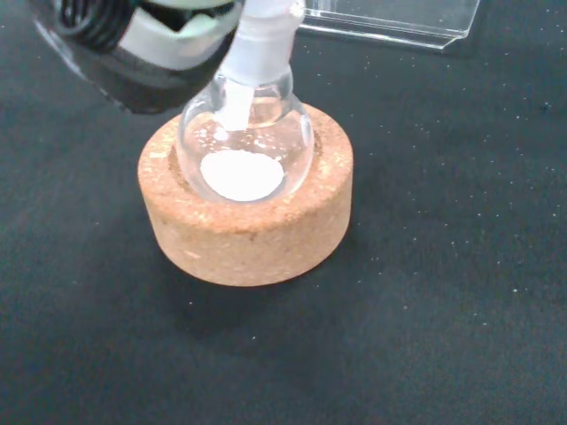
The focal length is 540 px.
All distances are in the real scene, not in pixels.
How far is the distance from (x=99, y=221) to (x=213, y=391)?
9.1cm

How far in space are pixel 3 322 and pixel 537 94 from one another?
258mm

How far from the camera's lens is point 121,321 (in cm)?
18.5

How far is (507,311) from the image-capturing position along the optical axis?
0.183m

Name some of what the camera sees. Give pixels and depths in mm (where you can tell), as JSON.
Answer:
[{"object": "cork ring", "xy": [248, 220]}, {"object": "flask", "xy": [246, 133], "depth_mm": 185}]

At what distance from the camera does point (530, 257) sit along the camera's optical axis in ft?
0.654

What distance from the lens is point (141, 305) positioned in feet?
0.621

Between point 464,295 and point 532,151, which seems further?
point 532,151

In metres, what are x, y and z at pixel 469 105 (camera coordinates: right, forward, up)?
(0.090, 0.269, 0.053)

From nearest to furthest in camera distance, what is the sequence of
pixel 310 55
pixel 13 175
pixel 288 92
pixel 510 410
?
pixel 510 410
pixel 288 92
pixel 13 175
pixel 310 55

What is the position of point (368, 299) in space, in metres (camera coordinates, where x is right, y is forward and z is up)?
(0.028, 0.188, -0.030)

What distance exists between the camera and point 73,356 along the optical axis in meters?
0.176

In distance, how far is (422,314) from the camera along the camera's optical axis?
0.600 ft

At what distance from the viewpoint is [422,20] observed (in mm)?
328

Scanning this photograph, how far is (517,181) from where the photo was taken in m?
0.229

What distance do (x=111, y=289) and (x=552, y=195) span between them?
17.6 centimetres

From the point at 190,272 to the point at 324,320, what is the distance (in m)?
0.052

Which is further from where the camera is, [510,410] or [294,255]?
[294,255]
